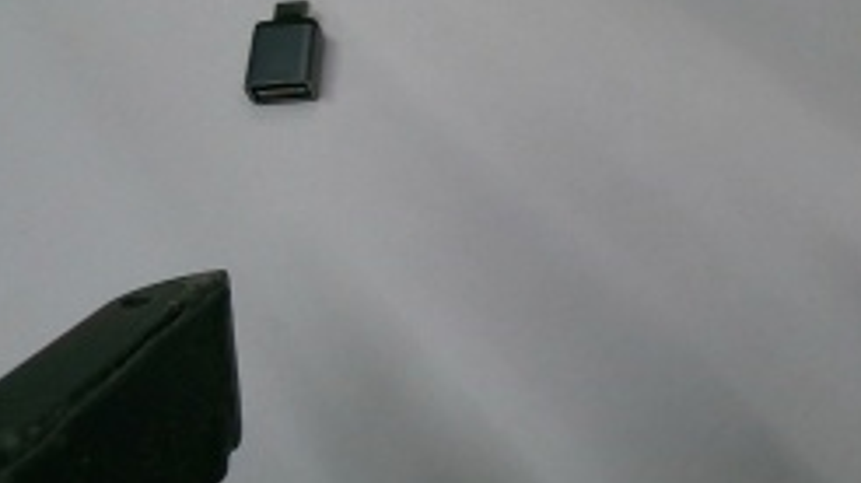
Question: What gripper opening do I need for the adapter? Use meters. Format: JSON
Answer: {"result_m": 0.015}

